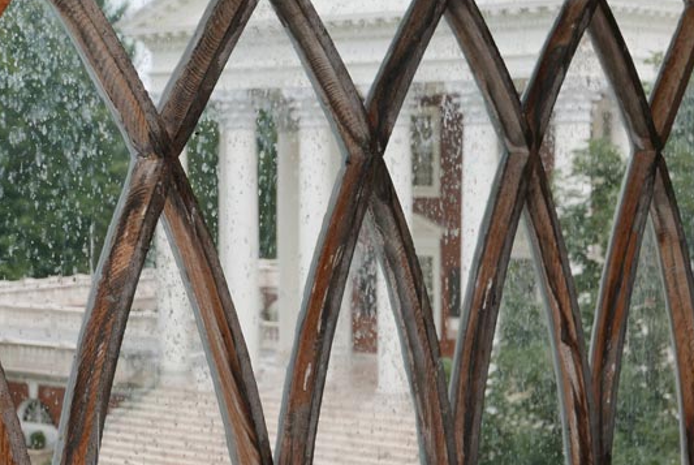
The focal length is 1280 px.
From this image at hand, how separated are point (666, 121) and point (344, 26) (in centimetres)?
83

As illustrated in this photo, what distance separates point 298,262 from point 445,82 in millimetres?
413

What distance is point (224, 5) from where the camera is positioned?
162 centimetres

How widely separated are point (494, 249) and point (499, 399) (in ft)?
0.85

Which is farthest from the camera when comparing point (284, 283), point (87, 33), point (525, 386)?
point (525, 386)

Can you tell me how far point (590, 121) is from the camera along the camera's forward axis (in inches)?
89.3

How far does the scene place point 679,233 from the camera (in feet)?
7.89

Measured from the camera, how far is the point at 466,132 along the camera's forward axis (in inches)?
79.4

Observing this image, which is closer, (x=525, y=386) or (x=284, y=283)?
(x=284, y=283)

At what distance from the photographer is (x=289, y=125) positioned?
1.75 meters

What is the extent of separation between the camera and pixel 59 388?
1494 millimetres

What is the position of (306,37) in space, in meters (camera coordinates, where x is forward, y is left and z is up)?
(1.73, 0.05, 0.26)

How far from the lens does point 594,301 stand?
7.48ft

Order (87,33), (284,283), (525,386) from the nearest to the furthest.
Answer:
(87,33) < (284,283) < (525,386)

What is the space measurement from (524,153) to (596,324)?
0.38 metres

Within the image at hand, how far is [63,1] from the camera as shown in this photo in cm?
145

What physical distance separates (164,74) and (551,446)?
3.33 ft

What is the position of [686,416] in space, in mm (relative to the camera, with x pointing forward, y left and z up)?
(2481, -652, -353)

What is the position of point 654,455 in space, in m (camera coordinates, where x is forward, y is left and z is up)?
(2.46, -0.59, -0.42)

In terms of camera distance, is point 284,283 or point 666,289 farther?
point 666,289

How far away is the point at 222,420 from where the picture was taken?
5.44ft

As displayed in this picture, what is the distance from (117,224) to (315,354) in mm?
365

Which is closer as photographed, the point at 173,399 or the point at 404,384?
the point at 173,399
